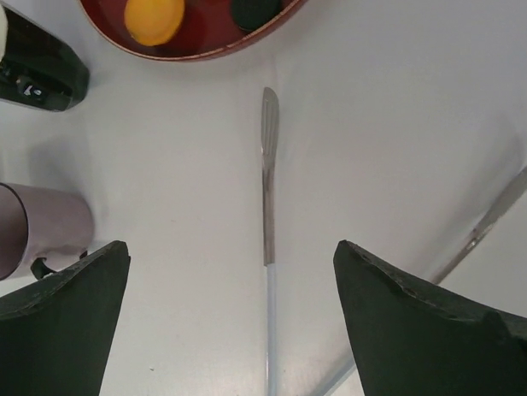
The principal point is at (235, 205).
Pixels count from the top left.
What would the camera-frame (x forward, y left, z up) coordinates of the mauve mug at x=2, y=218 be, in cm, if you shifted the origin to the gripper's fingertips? (21.9, 23.4, 0.4)
